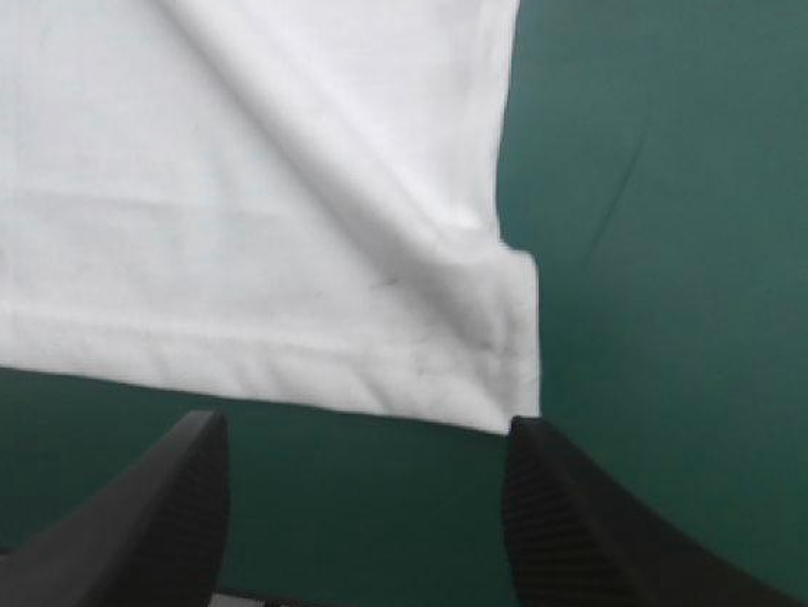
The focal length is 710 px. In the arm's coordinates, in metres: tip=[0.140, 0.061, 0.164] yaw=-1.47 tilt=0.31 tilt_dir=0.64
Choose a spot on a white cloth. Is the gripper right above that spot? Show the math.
White cloth: at (189, 178)
Going straight down, the gripper lands at: (411, 361)
Error right in the picture: about -0.066 m
Error up in the picture: about 0.051 m
Picture right, in the arm's axes = (cos(yaw), sin(yaw)) = (cos(-1.47), sin(-1.47)) = (0.101, -0.995)
Picture up, in the arm's axes = (-sin(yaw), cos(yaw)) = (0.995, 0.101)
Move = error right * picture right + error up * picture up = -0.066 * (0.101, -0.995) + 0.051 * (0.995, 0.101) = (0.044, 0.071) m
Goal = tip + move = (0.140, 0.061) + (0.044, 0.071) = (0.184, 0.132) m
Length of the move = sqrt(0.044^2 + 0.071^2) = 0.084 m
Lined up (within 0.02 m)? 0.084 >= 0.02, so no
